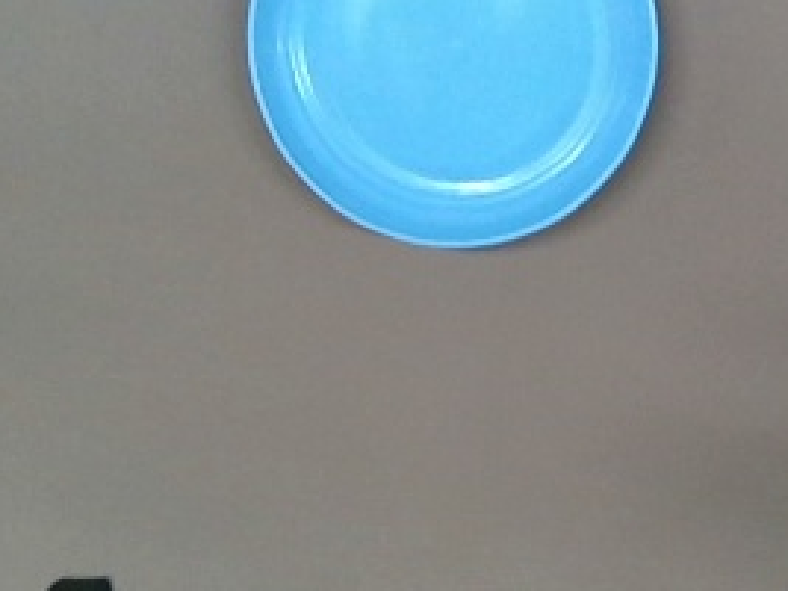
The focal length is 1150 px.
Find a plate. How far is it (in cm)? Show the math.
Location: (455, 42)
Endpoints: (249, 39), (656, 39)
Size in pixels = 656 - 249 = 407 px
True size ≈ 19.9 cm
Depth = focal length × true size / size in pixels = 1150 × 19.9 / 407 = 56.2 cm
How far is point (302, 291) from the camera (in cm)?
60.0
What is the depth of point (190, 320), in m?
0.606
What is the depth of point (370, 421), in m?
0.610
